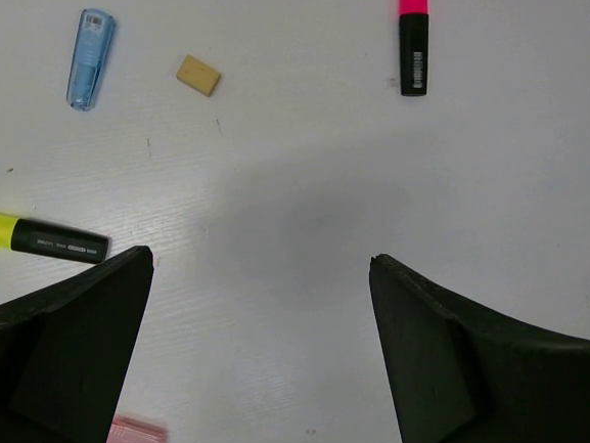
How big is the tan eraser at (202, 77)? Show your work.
Actual size ≈ 3.4 cm
Endpoints: (181, 65), (215, 85)
Apparent size = √((215 - 181)² + (85 - 65)²) = 39 px
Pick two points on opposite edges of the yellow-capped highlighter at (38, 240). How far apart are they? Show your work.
Actual size ≈ 2.7 cm
Endpoints: (36, 254), (42, 222)
Apparent size = √((42 - 36)² + (254 - 222)²) = 33 px
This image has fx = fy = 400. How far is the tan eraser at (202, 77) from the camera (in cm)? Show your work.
Depth = focal length · actual size / apparent size = 400 · 3.4 / 39 = 34.9 cm
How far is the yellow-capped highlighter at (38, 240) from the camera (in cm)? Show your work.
Depth = focal length · actual size / apparent size = 400 · 2.7 / 33 = 32.7 cm
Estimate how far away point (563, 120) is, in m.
0.40
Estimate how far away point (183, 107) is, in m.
0.36
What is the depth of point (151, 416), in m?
0.36
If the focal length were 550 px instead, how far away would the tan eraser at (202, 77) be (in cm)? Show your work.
Depth = focal length · actual size / apparent size = 550 · 3.4 / 39 = 47.9 cm
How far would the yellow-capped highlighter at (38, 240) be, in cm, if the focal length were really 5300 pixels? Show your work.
Depth = focal length · actual size / apparent size = 5300 · 2.7 / 33 = 433.6 cm
